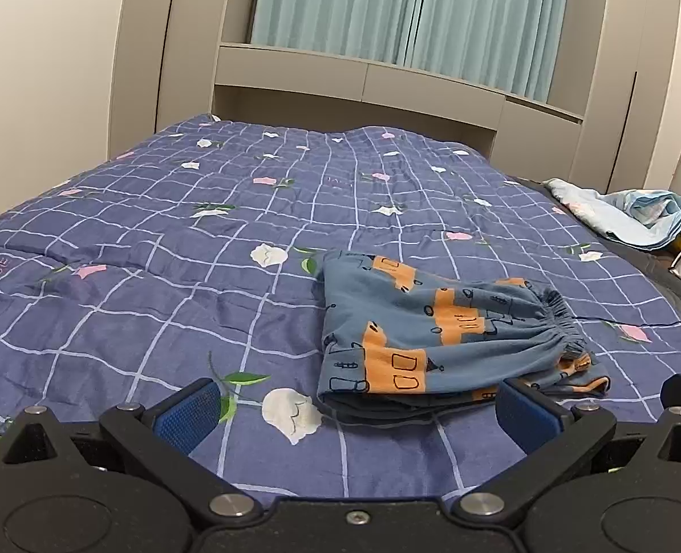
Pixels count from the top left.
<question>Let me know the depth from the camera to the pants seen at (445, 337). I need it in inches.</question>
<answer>Roughly 12.0 inches</answer>
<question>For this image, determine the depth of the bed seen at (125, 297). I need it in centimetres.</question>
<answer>Roughly 34.4 centimetres</answer>
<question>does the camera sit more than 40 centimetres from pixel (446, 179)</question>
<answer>Yes</answer>
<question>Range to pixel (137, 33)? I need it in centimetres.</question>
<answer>Roughly 165.8 centimetres</answer>
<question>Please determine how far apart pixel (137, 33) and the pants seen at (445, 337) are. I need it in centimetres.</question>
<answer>Roughly 211.2 centimetres</answer>
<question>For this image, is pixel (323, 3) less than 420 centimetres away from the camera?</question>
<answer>Yes</answer>
